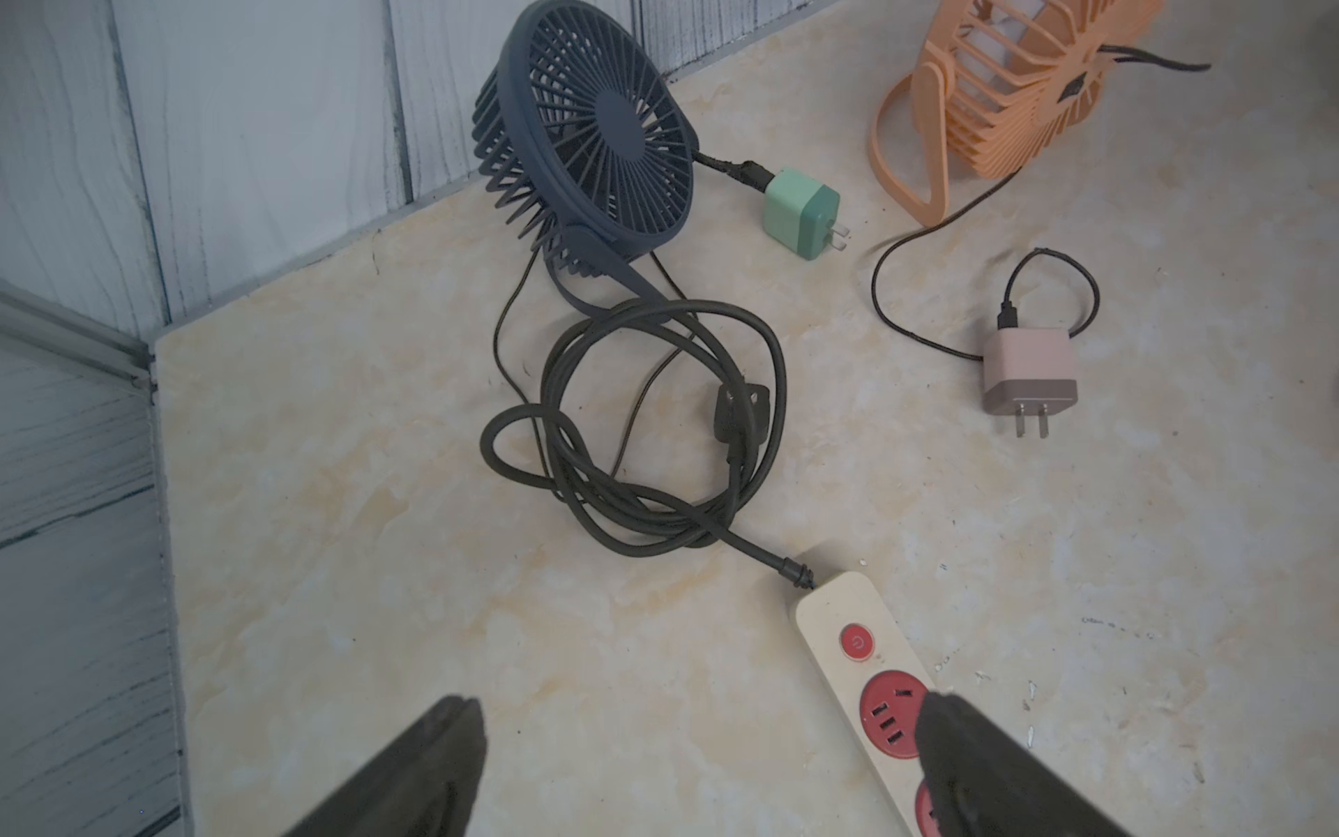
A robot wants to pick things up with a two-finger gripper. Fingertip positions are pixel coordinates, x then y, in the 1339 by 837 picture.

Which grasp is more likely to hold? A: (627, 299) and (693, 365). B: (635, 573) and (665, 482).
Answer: B

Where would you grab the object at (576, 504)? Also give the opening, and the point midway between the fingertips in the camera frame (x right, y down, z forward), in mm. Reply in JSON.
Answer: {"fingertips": [[675, 580], [679, 474]], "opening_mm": 60, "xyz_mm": [-4, 49, 284]}

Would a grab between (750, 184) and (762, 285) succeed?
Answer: No

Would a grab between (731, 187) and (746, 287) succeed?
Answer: No

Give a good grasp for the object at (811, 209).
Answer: [[755, 209], [850, 259]]

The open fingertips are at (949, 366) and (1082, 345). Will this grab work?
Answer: Yes

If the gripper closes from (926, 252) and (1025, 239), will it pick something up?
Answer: No

